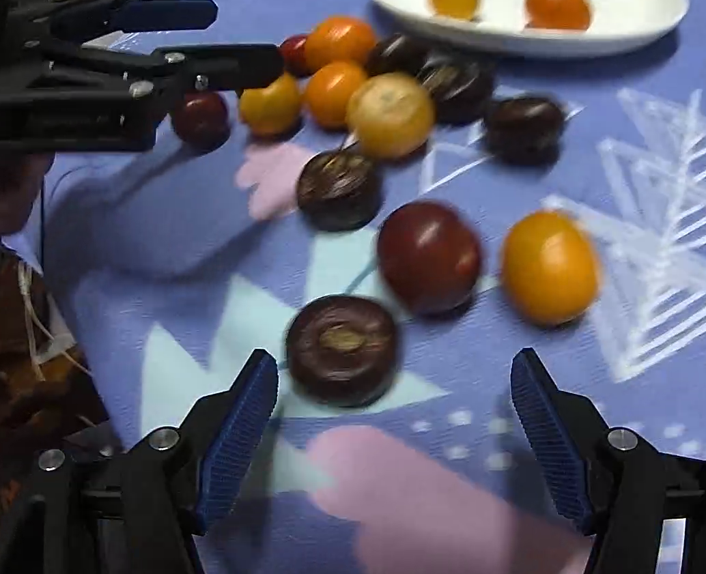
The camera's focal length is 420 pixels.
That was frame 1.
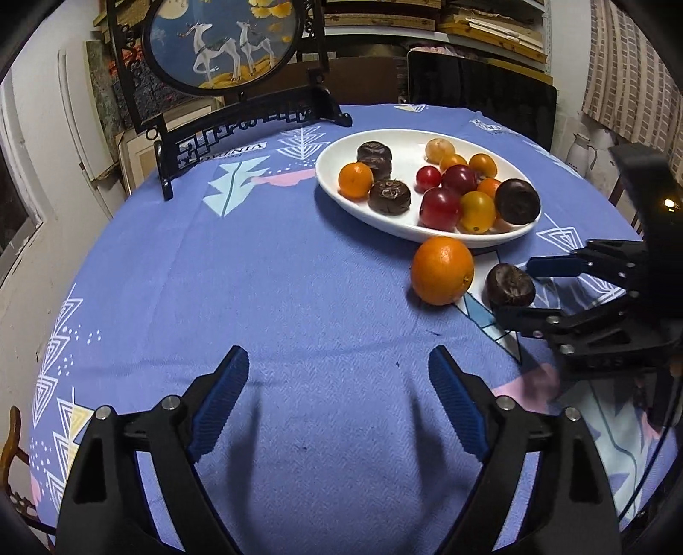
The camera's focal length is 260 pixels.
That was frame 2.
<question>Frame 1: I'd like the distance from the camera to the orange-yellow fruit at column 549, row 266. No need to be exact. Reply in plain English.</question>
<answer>From where the picture was taken, the orange-yellow fruit at column 549, row 266 is about 125 mm away.</answer>
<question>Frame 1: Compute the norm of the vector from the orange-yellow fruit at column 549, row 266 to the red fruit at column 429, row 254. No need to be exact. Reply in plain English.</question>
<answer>Taking depth into account, the orange-yellow fruit at column 549, row 266 and the red fruit at column 429, row 254 are 40 mm apart.</answer>
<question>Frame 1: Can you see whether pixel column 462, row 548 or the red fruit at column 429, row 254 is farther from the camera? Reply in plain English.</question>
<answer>Of the pair pixel column 462, row 548 and the red fruit at column 429, row 254, the one farther out is the red fruit at column 429, row 254.</answer>
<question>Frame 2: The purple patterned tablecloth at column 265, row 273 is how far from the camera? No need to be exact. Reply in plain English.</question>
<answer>The range from the camera to the purple patterned tablecloth at column 265, row 273 is 210 mm.</answer>
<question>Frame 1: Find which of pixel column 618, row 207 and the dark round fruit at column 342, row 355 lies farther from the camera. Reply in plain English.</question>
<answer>Comparing pixel column 618, row 207 with the dark round fruit at column 342, row 355, the object at greater depth is pixel column 618, row 207.</answer>
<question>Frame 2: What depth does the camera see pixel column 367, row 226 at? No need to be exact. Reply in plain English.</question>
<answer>The distance between the lens and pixel column 367, row 226 is 242 mm.</answer>
